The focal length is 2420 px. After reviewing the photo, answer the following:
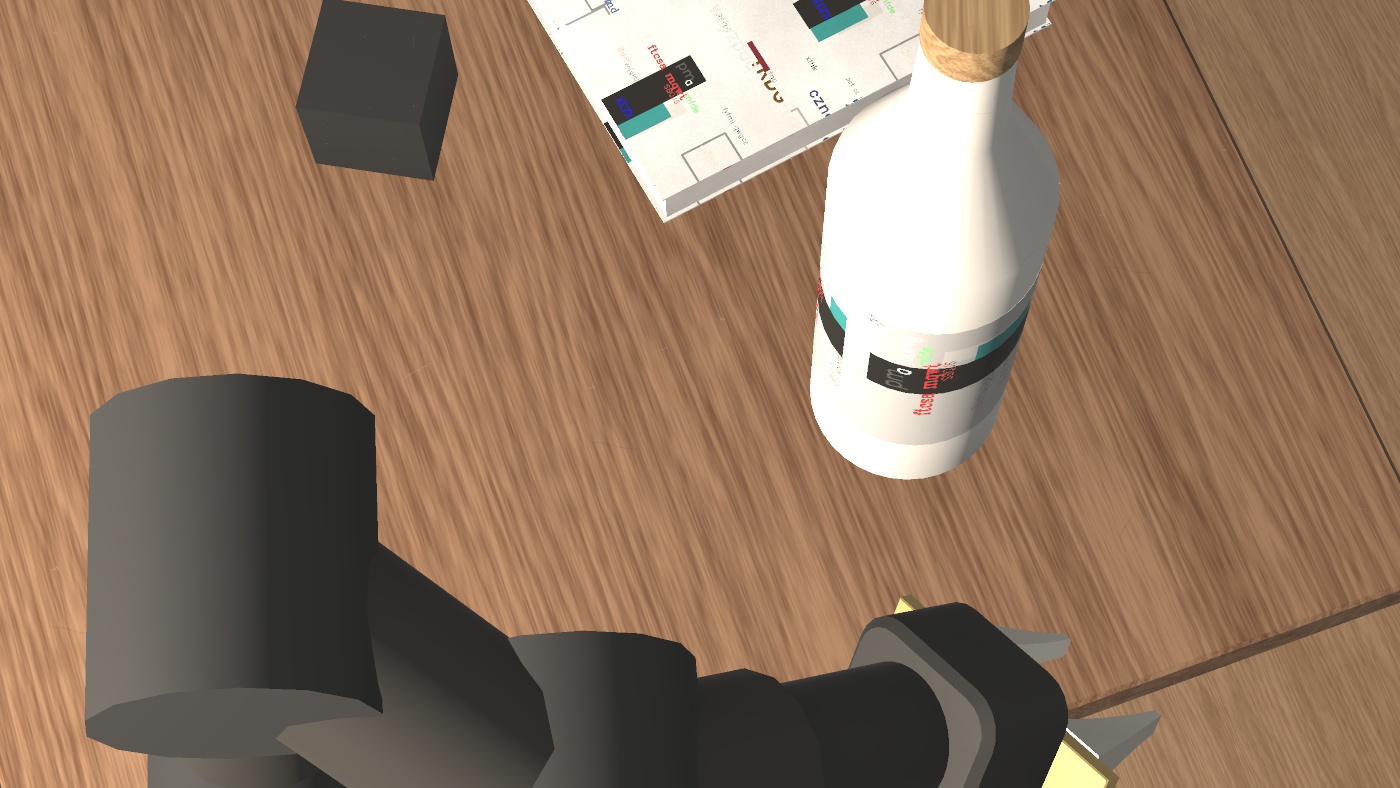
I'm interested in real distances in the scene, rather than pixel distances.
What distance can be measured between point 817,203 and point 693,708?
1.192ft

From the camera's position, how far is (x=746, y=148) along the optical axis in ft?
3.213

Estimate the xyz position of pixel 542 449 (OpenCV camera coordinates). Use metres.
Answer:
(-0.062, 0.022, 0.958)

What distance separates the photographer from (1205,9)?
204.8 cm

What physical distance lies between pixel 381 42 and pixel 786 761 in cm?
40.1

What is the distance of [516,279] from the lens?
98.4 centimetres

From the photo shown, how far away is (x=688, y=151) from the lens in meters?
0.979

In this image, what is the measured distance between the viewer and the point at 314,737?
628 mm

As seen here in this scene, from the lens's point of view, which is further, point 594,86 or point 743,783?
point 594,86

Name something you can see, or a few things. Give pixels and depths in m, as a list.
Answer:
- cube (378,89): 0.960 m

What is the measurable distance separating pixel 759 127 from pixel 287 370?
0.214 m

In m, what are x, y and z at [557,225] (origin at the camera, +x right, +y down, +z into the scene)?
(-0.058, -0.069, 0.993)

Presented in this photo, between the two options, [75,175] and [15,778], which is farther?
[75,175]

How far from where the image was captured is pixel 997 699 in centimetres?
73.7

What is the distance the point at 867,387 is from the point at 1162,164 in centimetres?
20.3

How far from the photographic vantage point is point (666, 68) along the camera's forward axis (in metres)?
0.993

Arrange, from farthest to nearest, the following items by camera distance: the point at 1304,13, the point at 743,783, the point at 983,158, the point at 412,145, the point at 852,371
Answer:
the point at 1304,13
the point at 412,145
the point at 852,371
the point at 983,158
the point at 743,783

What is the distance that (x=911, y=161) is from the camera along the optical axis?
74.6 centimetres
